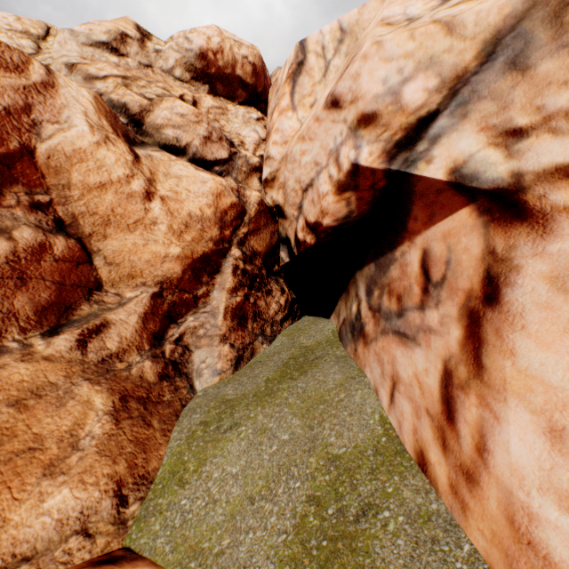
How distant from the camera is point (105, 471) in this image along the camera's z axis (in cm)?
484

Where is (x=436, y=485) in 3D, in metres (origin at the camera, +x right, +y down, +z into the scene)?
(2.14, 2.85, 4.02)

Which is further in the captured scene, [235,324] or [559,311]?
[235,324]

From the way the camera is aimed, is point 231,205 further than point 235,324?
No

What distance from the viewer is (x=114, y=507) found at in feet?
15.7

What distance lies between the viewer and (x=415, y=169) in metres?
4.18

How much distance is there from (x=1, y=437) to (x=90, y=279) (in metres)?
3.13

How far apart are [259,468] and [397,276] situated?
4.40 meters

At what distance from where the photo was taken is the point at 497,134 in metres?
3.40

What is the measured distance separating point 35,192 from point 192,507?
20.8 ft

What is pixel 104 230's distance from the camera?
240 inches

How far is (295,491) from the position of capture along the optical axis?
464cm

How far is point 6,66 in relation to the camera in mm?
4766

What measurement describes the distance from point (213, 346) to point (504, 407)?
21.6 feet

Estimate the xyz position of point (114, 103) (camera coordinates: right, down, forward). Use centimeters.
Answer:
(-425, -451, 709)

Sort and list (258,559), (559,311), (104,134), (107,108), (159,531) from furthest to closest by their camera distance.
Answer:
(107,108) → (104,134) → (159,531) → (258,559) → (559,311)

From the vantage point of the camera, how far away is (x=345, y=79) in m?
5.29

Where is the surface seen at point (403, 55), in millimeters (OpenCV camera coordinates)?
(1811, -3492, 4340)

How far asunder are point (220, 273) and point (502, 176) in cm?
622

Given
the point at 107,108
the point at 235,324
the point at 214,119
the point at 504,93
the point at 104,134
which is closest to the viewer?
the point at 504,93

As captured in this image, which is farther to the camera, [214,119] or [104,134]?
[214,119]

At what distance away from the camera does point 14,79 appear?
15.9ft

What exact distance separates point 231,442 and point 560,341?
18.1ft
